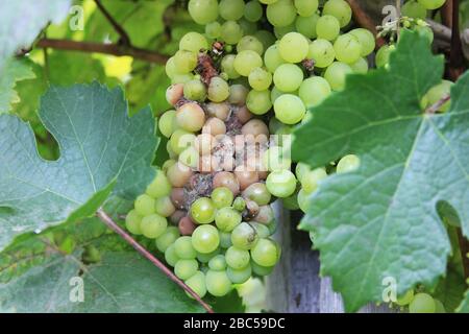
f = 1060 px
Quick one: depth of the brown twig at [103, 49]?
651 mm
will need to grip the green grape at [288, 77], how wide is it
14 mm
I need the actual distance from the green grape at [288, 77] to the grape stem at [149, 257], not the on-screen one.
106 mm
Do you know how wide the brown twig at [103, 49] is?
5 mm
